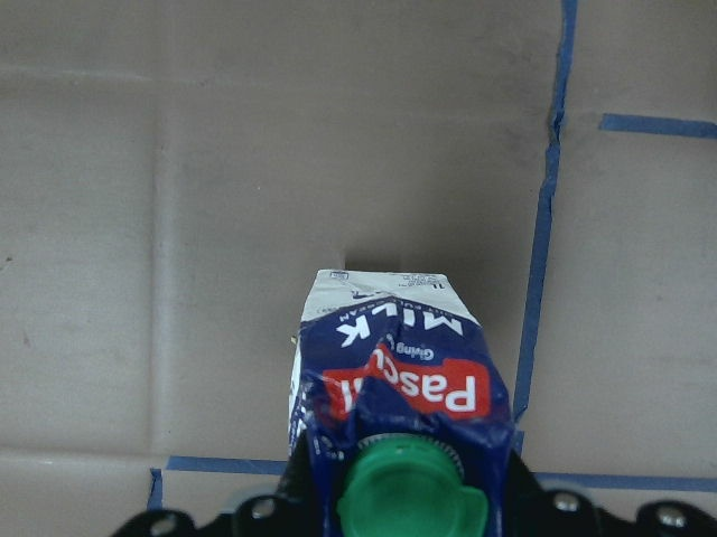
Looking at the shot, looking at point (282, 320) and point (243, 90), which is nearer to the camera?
point (243, 90)

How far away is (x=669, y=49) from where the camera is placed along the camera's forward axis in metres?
0.313

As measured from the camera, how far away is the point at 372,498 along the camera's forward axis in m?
0.126

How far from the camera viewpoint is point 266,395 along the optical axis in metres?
0.337

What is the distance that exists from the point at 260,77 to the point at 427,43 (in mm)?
101

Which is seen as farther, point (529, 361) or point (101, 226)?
point (529, 361)

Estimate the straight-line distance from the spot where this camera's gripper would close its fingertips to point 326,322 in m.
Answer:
0.053

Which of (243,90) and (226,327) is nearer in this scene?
(243,90)

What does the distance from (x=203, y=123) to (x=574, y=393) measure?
29.1 cm

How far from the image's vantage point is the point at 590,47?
0.311 meters

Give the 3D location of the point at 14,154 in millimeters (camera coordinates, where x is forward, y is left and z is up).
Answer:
(311, 208, 68)

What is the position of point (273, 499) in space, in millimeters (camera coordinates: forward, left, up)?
(112, 19, -50)

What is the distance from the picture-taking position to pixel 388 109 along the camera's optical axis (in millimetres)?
313

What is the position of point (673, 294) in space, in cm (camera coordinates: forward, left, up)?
(33.5, -20.2, -1.7)

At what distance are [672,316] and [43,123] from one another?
409 millimetres

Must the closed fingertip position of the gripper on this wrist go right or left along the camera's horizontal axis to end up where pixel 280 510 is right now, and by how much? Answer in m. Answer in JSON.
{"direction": "left", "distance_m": 0.029}

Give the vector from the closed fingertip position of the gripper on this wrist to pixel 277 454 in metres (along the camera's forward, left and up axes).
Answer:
(0.182, 0.067, -0.065)

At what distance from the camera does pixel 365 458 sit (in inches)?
5.07

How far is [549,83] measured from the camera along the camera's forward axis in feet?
1.029

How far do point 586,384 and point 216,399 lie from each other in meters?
0.241

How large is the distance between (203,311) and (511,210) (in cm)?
20.3

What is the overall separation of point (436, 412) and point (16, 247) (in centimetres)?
29.7

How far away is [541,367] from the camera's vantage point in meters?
0.339

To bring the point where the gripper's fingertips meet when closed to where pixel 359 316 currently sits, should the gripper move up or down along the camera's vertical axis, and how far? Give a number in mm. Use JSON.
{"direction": "up", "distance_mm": 41}

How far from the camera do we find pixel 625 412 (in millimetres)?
346
